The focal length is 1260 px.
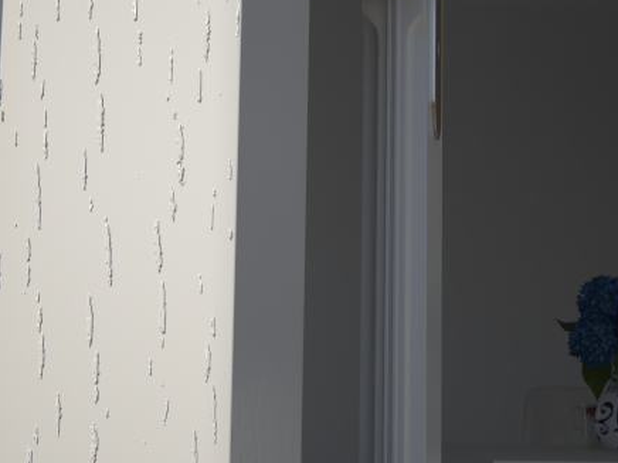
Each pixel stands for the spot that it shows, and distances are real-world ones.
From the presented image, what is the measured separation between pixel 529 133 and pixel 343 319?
47.8 inches

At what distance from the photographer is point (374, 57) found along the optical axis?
2.41 feet

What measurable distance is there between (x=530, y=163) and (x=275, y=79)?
18.0ft

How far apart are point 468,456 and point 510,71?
3781mm

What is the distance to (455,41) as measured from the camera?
574cm

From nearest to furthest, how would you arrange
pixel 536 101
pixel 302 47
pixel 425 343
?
1. pixel 302 47
2. pixel 425 343
3. pixel 536 101

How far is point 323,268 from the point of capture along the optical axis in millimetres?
5509

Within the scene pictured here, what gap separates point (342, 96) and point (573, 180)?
113 cm

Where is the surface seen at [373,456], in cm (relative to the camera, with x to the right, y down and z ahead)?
(4, 13, 70)

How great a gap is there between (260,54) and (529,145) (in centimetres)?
552

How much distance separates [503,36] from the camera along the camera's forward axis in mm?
5777

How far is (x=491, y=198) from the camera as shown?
567 cm

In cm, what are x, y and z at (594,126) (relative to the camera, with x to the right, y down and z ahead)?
(131, -48, 579)

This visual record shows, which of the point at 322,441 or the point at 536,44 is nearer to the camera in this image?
the point at 322,441

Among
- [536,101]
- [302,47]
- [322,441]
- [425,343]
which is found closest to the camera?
[302,47]

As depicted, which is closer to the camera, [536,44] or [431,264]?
[431,264]

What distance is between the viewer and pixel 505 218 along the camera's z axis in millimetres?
5665

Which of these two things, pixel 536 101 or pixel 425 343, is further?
pixel 536 101

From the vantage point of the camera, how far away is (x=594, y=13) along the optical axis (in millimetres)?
5864

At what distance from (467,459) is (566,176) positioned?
3.69m

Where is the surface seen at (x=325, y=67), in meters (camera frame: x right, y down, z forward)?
(0.07, -0.74, 5.63)

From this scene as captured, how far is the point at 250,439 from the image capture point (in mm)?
304

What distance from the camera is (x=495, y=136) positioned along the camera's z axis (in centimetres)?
571
